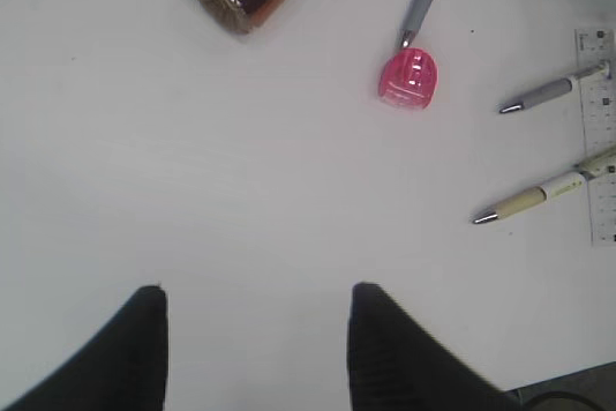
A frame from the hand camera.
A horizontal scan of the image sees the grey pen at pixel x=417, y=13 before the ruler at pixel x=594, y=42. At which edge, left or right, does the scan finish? right
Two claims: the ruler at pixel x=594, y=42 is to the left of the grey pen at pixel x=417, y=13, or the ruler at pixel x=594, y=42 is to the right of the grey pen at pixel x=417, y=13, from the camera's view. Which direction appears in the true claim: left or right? right
